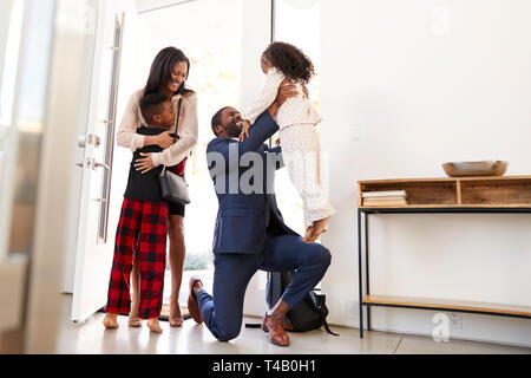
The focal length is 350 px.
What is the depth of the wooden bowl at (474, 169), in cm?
168.8
